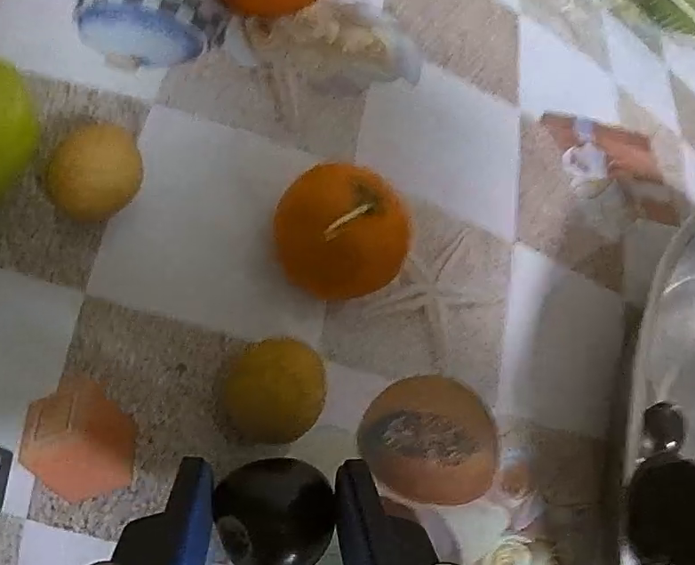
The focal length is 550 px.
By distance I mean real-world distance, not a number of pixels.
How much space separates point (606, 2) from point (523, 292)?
22.2 centimetres

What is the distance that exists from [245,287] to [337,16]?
0.110 metres

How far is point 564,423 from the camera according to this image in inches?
7.31

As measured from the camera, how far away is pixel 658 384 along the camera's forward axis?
0.696 feet

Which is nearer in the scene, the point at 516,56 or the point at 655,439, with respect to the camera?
the point at 655,439

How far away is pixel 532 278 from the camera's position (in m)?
0.193

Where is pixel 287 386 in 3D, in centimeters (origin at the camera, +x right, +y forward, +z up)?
(-1.4, 12.6, -2.4)

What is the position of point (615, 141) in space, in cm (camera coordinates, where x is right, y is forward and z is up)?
(13.2, 23.9, 7.0)

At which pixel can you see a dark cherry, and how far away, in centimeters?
[274, 528], 10.8 centimeters

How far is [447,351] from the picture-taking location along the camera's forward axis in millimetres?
171

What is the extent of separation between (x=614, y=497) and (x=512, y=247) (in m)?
0.108

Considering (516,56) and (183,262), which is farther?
(516,56)

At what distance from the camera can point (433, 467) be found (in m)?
0.159

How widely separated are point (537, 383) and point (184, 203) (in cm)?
13.2

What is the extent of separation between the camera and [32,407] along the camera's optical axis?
0.117 metres

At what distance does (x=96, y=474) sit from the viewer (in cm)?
11.9

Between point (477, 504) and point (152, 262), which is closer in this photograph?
point (152, 262)

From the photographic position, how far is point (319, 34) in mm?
181
